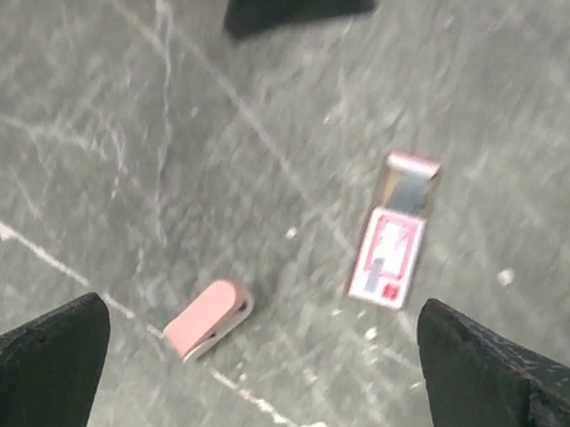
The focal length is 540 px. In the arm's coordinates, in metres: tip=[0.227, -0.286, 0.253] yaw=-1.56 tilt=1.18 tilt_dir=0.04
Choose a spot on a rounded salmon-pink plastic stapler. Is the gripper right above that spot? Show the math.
Rounded salmon-pink plastic stapler: pixel (216, 312)
Going straight down, the gripper lands at: (296, 363)
Offset right in the image ≈ -0.052 m
Offset up in the image ≈ 0.030 m
Image right, in the arm's axes = (cos(yaw), sin(yaw)) = (cos(-1.56), sin(-1.56)) = (0.011, -1.000)
Image up, in the arm's axes = (-sin(yaw), cos(yaw)) = (1.000, 0.011)
Move = offset right × image right + offset up × image up = -0.052 × (0.011, -1.000) + 0.030 × (1.000, 0.011) = (0.029, 0.052) m
Goal = tip + move = (0.227, -0.286) + (0.029, 0.052) = (0.256, -0.234) m
Length of the move = √(0.029² + 0.052²) = 0.060 m
Lined up (within 0.02 m)? 0.060 ≥ 0.02, so no
